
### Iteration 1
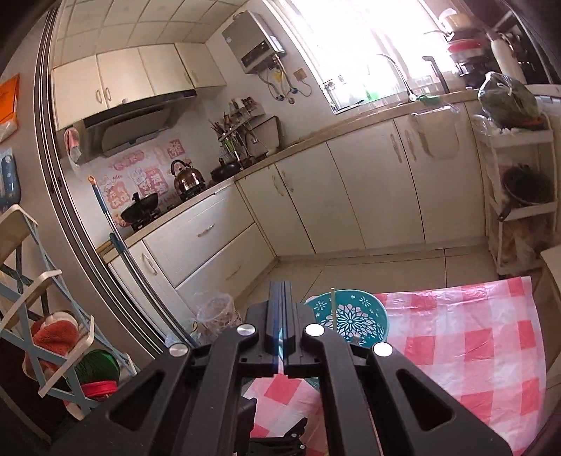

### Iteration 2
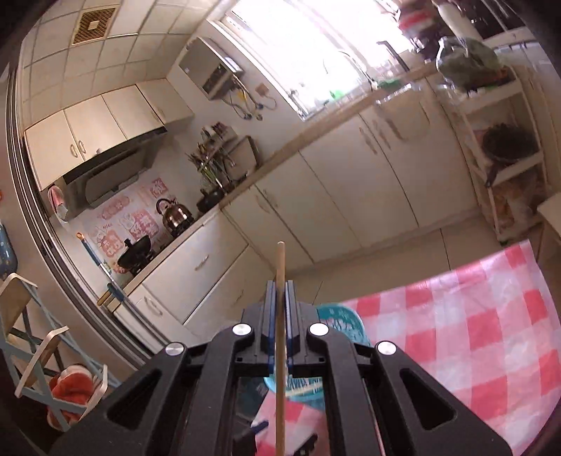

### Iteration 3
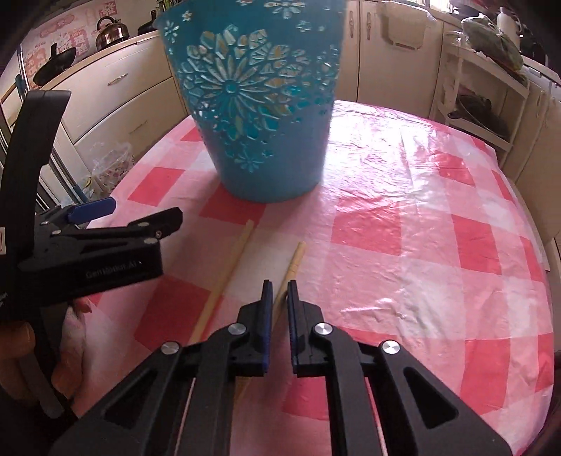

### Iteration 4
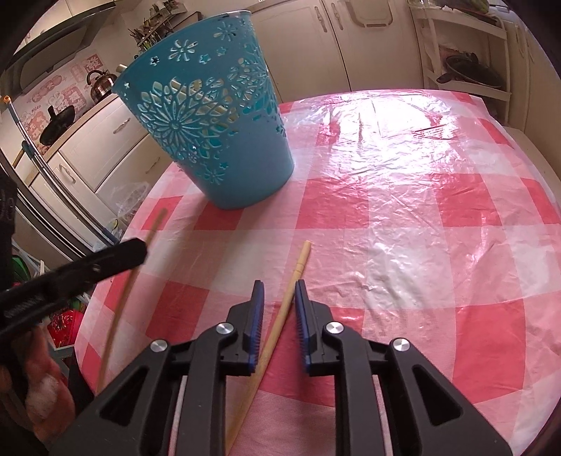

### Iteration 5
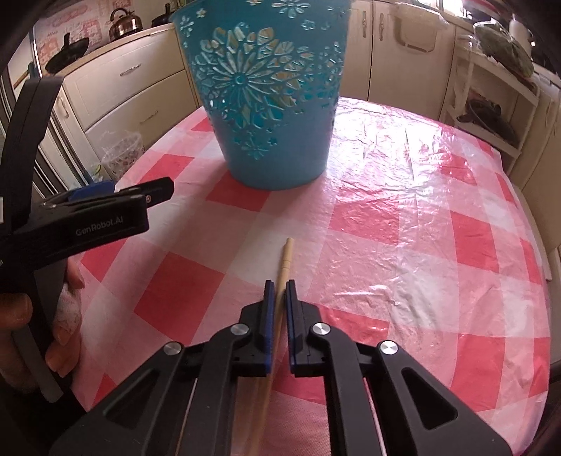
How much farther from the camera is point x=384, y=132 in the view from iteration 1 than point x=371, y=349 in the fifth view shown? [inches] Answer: 30
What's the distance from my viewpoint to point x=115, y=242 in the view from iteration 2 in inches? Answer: 53
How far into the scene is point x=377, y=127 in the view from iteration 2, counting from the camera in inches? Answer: 32
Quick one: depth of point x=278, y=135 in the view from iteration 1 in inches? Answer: 64
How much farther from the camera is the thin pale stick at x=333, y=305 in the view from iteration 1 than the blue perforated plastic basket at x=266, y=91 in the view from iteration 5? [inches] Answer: 6
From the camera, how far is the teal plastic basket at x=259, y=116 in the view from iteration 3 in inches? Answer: 4
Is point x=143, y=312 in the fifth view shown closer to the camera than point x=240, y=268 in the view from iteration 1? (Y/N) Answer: Y.
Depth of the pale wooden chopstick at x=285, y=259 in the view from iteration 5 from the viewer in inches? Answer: 6
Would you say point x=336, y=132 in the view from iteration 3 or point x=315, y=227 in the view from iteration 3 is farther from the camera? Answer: point x=336, y=132 in the view from iteration 3
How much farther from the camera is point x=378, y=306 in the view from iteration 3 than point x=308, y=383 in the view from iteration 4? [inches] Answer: 1
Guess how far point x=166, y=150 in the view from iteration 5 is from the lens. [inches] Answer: 10
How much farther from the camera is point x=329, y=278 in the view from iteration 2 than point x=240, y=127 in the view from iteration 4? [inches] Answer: 47
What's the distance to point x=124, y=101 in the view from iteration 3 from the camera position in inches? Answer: 30
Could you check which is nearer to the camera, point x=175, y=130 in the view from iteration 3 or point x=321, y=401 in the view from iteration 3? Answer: point x=321, y=401 in the view from iteration 3
